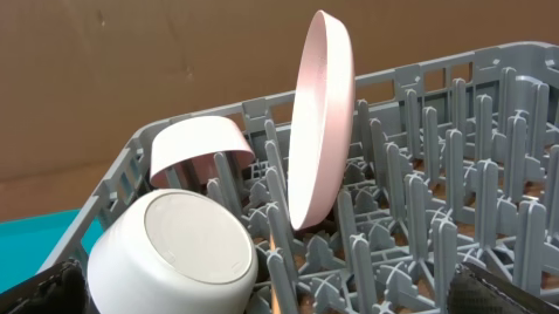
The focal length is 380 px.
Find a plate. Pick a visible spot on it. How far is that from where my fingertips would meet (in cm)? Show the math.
Where the fingertips would meet: at (264, 281), depth ≈ 9.5 cm
Plate: at (312, 120), depth ≈ 37.8 cm
Ahead = object depth − fingertip depth = 37.8 − 9.5 = 28.3 cm
Right of the fingertips ≈ 4.7 cm
Down from the fingertips ≈ -5.7 cm
Total distance = √(ahead² + right² + down²) = √(28.3² + 4.7² + (-5.7)²) = 29.2 cm
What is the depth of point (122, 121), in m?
0.648
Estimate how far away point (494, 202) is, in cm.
29.4
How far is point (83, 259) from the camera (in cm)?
30.2
